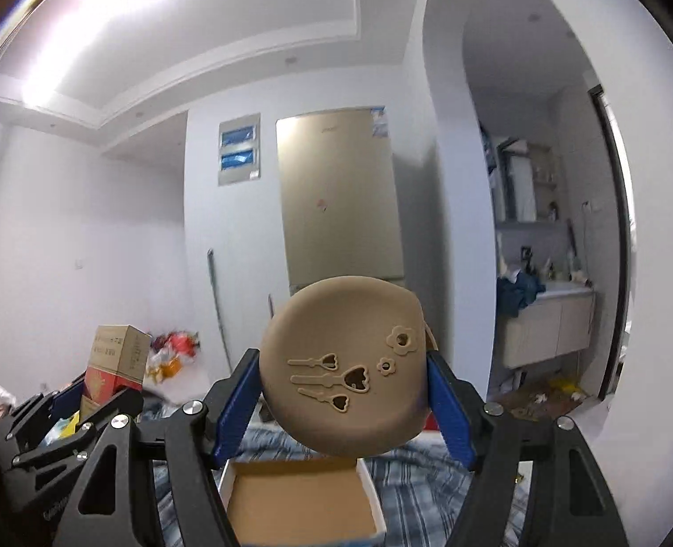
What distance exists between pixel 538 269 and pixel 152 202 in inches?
155.07

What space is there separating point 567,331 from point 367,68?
2.198 meters

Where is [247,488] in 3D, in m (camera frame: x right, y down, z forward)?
(-0.154, 0.366, 0.341)

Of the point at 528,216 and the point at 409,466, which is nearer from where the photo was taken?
the point at 409,466

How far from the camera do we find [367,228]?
1174mm

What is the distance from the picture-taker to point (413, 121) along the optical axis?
156.4 cm

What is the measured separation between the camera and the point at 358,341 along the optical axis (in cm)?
10.9

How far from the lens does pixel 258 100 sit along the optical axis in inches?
64.45

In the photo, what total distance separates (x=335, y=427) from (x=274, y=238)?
1702 mm

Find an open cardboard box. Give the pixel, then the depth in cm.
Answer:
(297, 509), 29.9 cm

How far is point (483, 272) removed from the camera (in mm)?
1202

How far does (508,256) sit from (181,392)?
2.810m

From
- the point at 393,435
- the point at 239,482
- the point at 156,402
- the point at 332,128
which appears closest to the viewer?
the point at 393,435

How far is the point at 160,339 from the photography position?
8.507 ft

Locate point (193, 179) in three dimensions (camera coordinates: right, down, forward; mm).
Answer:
(-1057, -705, 1738)

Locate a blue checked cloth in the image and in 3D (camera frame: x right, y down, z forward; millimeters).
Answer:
(434, 487), at (158, 345, 317)

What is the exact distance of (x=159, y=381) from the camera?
6.992ft

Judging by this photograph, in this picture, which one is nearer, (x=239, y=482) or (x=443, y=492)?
(x=443, y=492)

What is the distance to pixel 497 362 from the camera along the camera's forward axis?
1.367 metres
